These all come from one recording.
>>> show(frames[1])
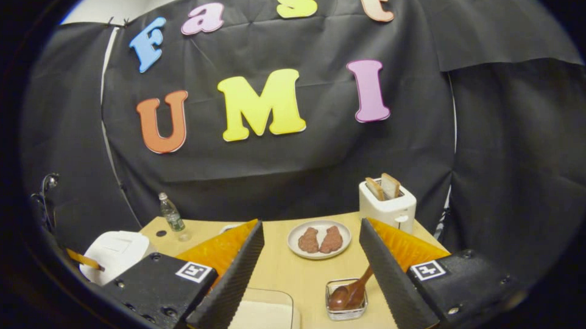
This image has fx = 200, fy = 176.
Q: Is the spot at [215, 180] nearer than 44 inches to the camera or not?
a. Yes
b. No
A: a
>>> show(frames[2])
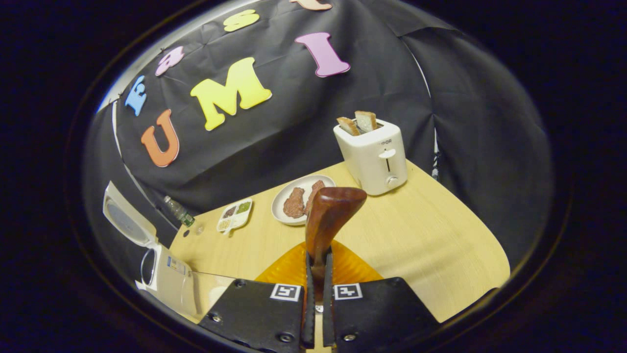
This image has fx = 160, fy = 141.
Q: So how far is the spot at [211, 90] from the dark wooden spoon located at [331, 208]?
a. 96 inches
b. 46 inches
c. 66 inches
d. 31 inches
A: d
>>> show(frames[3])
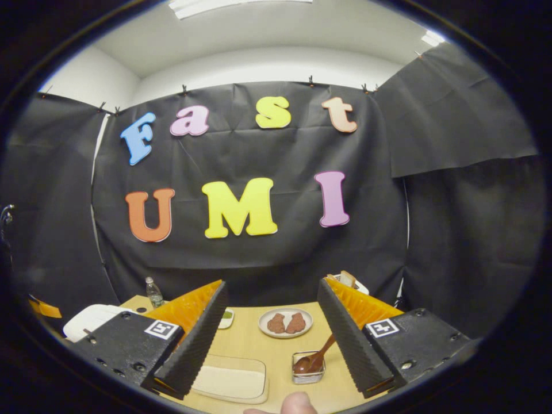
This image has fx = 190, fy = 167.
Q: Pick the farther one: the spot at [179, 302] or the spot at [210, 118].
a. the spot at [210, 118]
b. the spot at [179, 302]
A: a
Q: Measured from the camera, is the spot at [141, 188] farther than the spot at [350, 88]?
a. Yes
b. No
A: b
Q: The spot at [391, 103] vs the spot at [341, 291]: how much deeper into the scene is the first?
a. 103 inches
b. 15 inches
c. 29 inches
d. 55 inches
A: c
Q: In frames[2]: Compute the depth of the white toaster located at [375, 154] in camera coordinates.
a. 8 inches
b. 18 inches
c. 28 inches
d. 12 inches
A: d
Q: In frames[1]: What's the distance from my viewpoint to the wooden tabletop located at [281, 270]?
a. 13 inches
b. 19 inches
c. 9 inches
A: b
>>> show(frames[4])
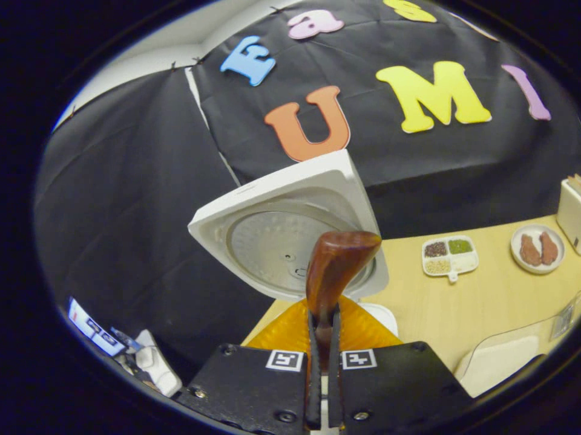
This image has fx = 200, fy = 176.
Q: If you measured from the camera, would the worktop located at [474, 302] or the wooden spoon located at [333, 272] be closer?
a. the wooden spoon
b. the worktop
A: a
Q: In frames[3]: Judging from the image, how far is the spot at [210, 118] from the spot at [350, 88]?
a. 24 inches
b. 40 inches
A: b
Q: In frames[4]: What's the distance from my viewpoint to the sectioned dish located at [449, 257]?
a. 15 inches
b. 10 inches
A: a
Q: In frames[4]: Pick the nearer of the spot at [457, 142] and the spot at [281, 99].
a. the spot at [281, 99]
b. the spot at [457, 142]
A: b
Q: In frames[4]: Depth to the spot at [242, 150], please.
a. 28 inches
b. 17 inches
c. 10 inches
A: a
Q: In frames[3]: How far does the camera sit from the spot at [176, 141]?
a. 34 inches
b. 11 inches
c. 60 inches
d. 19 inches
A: a
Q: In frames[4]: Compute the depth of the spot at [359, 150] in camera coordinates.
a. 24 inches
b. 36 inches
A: a
